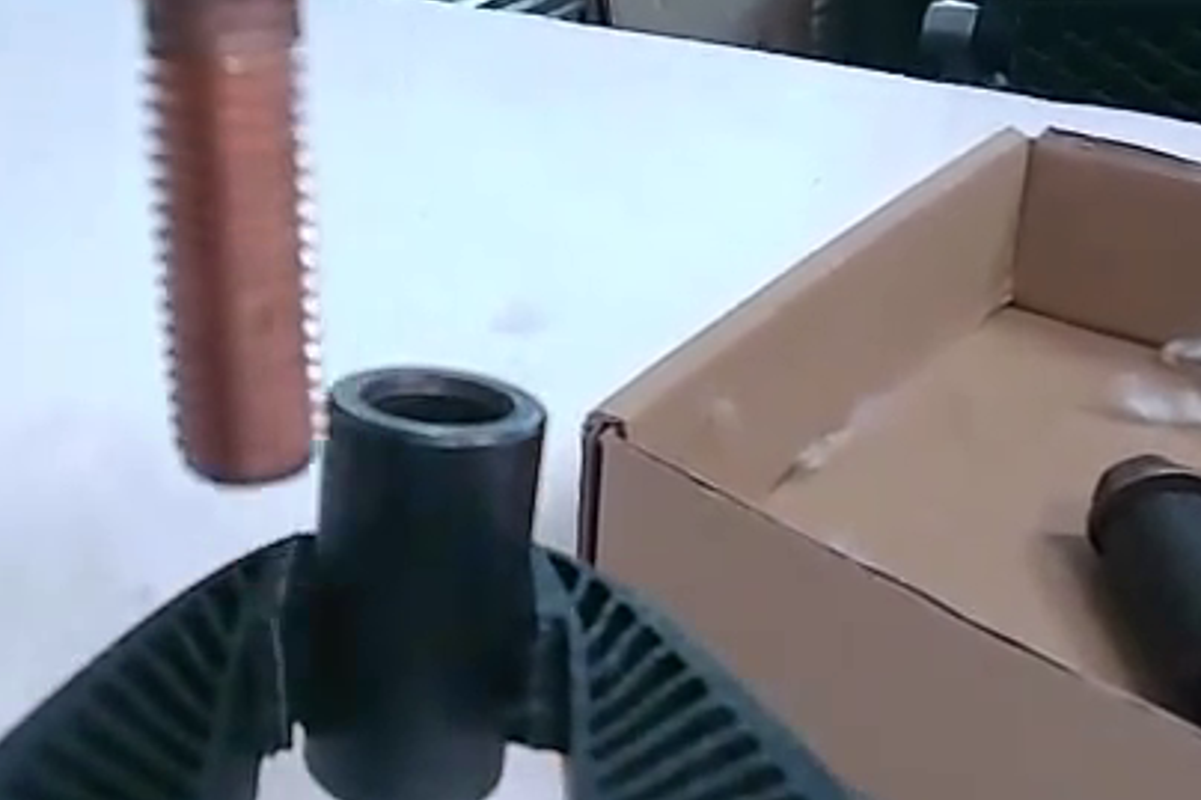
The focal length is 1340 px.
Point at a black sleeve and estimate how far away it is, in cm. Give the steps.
Position in the image: (429, 468)
Edge pixels: (310, 582), (532, 604)
Size in pixels = sqrt((532 - 310)**2 + (604 - 582)**2) = 223 px
Physical size ~ 2.0 cm
Depth = focal length * physical size / size in pixels = 1340 * 2.0 / 223 = 12.0 cm
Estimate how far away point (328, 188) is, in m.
0.414
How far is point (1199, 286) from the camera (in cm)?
27.4
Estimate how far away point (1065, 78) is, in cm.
71.4
